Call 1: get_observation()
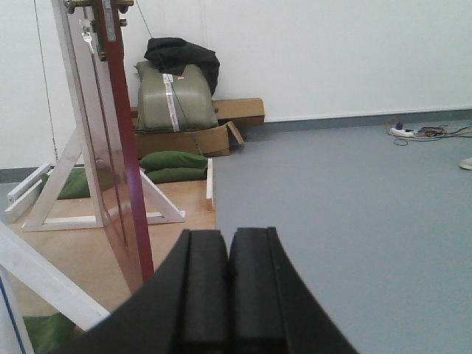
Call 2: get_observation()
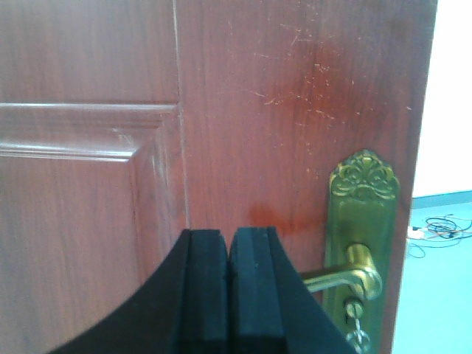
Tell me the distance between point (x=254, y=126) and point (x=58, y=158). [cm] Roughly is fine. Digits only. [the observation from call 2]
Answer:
18
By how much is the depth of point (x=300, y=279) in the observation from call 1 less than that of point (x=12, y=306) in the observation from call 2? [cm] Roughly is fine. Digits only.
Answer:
30
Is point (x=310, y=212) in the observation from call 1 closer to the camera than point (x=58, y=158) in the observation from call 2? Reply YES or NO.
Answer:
NO.
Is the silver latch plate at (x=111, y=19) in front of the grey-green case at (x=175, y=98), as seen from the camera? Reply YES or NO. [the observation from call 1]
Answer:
YES.
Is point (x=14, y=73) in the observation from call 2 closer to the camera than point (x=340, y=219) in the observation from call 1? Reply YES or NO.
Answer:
YES.
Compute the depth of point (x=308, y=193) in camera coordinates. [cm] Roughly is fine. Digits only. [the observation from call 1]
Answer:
225
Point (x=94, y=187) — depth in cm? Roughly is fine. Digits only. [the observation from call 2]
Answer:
34
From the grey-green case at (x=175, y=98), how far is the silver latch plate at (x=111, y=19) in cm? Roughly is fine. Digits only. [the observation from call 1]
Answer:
195
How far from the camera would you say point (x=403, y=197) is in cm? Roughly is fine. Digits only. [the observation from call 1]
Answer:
214
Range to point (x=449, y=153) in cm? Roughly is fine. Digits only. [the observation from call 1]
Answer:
274
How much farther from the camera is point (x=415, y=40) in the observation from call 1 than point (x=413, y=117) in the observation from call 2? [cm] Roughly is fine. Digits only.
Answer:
297
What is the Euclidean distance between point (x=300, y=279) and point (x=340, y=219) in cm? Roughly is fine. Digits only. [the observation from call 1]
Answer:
194
